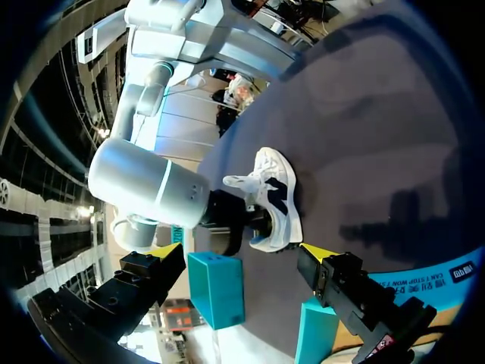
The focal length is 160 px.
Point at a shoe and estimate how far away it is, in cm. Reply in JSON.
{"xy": [268, 186], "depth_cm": 36.6}
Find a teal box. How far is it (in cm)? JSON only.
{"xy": [214, 273], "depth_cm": 50.9}
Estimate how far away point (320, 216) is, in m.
0.323
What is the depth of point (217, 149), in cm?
92.1
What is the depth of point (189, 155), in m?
2.406
